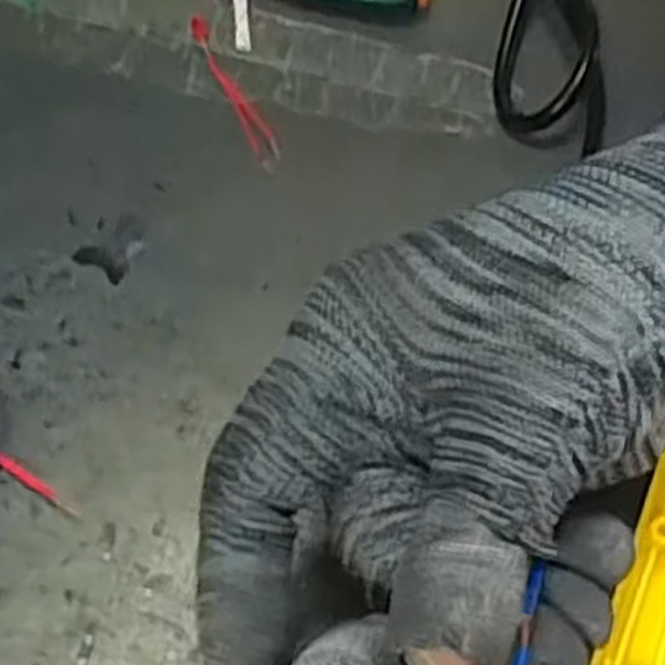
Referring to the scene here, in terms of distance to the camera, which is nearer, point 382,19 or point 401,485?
point 401,485

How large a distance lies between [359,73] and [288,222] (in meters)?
0.070

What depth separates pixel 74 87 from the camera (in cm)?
37.0

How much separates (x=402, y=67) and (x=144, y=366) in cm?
14.7

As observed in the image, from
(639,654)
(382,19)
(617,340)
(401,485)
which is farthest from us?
(382,19)

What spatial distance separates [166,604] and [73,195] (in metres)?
0.139

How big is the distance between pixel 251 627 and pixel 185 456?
0.318ft

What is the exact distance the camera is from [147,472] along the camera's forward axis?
30.0 cm

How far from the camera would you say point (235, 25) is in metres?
0.396

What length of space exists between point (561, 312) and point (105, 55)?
23.5cm

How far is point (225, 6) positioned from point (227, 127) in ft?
0.194

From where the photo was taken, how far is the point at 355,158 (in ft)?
1.193

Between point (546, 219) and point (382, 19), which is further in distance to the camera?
point (382, 19)

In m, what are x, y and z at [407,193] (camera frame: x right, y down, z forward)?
(0.025, -0.046, 0.358)

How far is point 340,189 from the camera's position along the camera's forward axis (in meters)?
0.357

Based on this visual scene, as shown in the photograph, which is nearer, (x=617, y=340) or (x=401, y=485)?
(x=617, y=340)

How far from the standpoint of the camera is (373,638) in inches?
7.53

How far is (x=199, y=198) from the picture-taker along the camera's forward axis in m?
0.352

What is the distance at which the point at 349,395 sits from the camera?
21.6 centimetres

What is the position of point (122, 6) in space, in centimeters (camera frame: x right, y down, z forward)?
(-7.6, -11.8, 39.5)

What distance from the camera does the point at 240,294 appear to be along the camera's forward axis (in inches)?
13.19

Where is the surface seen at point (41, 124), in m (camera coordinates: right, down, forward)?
(-0.097, -0.069, 0.361)

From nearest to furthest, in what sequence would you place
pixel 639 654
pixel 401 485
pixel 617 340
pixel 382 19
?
pixel 617 340 → pixel 401 485 → pixel 639 654 → pixel 382 19
